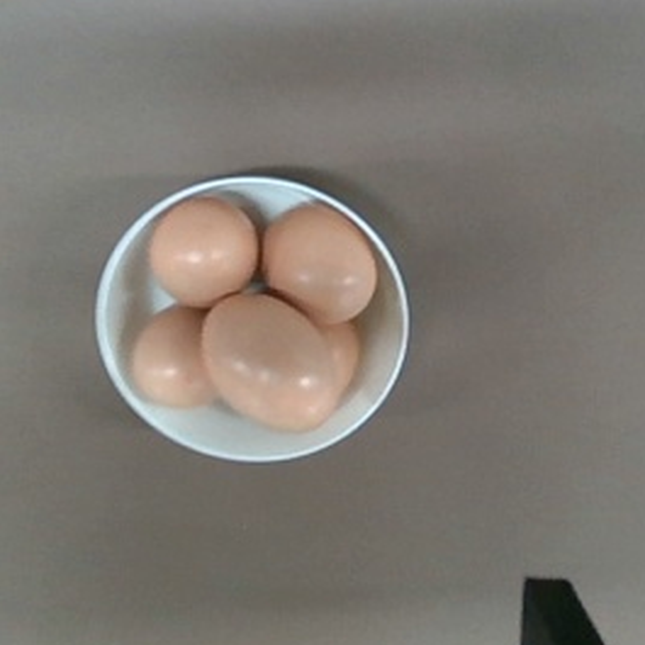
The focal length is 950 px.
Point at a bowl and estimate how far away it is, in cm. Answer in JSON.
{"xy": [215, 432], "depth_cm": 39.1}
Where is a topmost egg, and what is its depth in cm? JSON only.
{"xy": [317, 256], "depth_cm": 35.4}
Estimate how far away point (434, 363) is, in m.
0.425
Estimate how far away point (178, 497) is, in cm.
44.8
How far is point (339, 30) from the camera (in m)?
0.374
